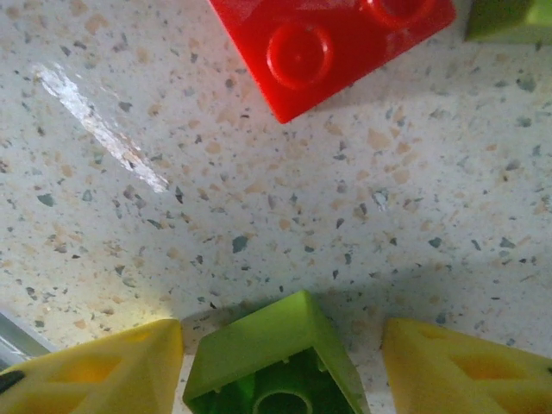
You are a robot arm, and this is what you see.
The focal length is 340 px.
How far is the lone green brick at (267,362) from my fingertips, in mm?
23 millimetres.
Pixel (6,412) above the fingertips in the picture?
No.
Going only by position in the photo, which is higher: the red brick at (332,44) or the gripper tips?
The red brick at (332,44).
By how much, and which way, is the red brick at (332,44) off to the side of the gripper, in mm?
Right: 7 millimetres.
